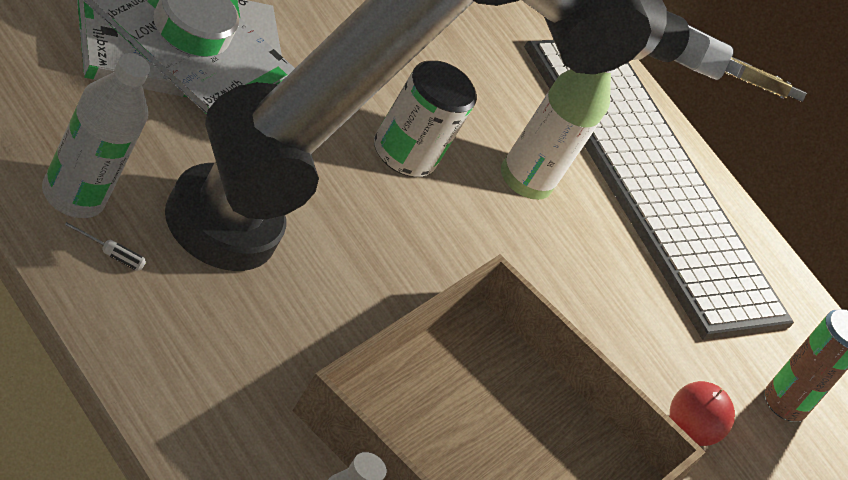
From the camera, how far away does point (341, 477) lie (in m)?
1.974

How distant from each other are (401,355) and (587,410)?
0.205 metres

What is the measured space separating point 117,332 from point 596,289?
569mm

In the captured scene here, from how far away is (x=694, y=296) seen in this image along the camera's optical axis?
249.4 cm

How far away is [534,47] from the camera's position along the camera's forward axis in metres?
2.674

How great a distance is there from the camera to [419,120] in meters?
2.395

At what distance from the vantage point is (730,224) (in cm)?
260.8

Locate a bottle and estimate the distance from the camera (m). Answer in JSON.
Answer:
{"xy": [556, 133], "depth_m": 2.447}

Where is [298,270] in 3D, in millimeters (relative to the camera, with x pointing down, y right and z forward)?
(30, -124, 2289)

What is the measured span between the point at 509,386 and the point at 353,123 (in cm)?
35.8

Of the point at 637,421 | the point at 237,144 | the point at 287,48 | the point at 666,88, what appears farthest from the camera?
the point at 666,88

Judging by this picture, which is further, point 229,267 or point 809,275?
point 809,275

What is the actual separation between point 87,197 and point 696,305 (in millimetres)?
691

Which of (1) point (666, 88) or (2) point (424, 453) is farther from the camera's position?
(1) point (666, 88)

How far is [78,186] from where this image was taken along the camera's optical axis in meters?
2.180

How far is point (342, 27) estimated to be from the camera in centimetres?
212.0

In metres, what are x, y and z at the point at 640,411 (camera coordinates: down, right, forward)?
(0.171, 0.215, 2.297)

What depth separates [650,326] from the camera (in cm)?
245.7
